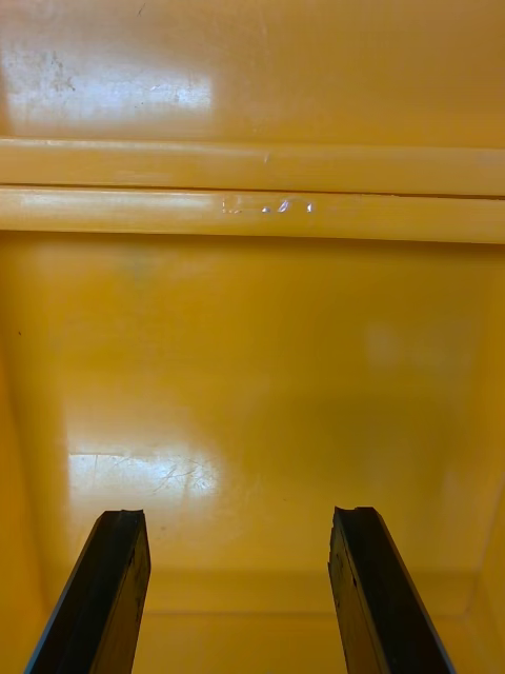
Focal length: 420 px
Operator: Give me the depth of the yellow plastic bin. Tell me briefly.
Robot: About 0.212 meters from the camera.
